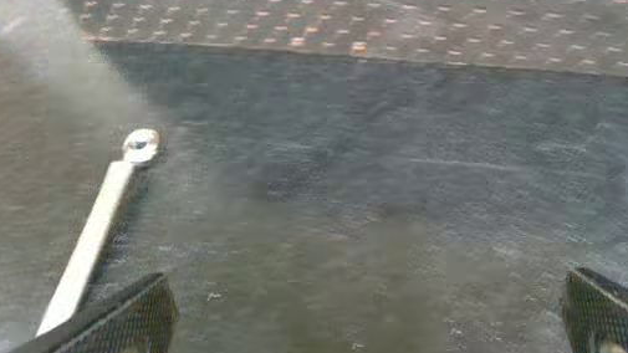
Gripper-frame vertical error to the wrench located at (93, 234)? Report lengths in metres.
Down by 0.091 m
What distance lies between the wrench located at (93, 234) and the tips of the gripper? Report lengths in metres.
About 0.239 m
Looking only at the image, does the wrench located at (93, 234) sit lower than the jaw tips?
No
